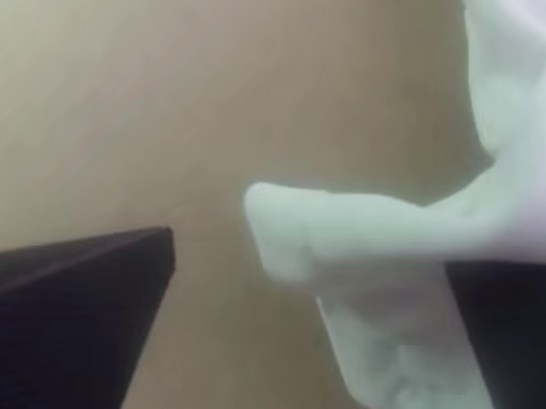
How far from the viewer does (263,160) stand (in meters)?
0.16

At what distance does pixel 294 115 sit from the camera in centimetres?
15.4

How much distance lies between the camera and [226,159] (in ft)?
0.52

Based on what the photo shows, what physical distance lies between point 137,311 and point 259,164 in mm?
68

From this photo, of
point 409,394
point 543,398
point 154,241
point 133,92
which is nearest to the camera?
point 543,398

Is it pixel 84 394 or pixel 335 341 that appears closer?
pixel 84 394

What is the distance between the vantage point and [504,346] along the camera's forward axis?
3.52 inches

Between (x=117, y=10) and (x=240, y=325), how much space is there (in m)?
0.11

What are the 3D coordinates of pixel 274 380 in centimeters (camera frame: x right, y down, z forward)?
(0.0, 5.3, 15.4)

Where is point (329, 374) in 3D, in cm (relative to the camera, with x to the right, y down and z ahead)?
(1.5, 5.0, 15.0)

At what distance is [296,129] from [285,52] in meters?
0.02

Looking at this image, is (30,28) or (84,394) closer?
(84,394)

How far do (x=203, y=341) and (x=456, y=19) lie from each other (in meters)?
0.12

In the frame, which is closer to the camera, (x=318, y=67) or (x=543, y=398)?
(x=543, y=398)

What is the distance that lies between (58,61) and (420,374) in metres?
0.15

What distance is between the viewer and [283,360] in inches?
6.02

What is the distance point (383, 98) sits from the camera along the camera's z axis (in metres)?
0.15

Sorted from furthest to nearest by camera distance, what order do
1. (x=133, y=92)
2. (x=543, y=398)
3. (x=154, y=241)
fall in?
(x=133, y=92) → (x=154, y=241) → (x=543, y=398)

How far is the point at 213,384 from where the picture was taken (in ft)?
0.52

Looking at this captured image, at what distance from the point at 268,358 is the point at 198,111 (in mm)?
77

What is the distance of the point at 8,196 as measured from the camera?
17.4cm

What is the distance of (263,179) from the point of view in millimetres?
155

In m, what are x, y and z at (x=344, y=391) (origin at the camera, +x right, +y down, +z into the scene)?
(0.020, 0.055, 0.149)
